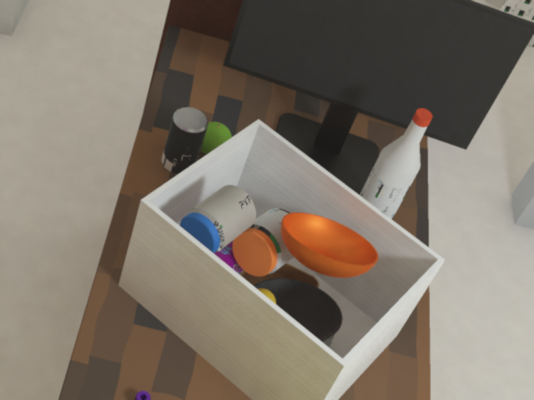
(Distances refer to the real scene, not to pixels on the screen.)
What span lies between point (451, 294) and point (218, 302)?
1444mm

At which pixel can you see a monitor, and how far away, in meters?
[378,68], 1.856 meters

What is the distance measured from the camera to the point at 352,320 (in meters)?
1.764

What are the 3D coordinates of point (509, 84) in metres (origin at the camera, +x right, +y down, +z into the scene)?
(0.878, -0.419, 3.608)

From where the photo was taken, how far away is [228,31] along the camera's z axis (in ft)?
7.167

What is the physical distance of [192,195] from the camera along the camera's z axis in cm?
167.2

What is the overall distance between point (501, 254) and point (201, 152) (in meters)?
1.371

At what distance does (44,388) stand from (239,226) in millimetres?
958

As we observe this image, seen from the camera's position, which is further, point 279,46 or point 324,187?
point 279,46

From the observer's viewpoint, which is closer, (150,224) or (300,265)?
(150,224)

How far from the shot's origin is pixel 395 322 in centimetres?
160.8

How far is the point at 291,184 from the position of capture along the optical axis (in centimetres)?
173.9

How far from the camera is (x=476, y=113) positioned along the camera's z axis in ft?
6.178

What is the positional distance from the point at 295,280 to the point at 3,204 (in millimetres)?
1188

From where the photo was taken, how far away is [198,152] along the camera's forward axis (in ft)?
6.142

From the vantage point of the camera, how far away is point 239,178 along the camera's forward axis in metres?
1.815

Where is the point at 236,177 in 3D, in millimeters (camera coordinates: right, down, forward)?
(-55, -40, 1799)

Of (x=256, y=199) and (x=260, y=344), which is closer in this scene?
(x=260, y=344)
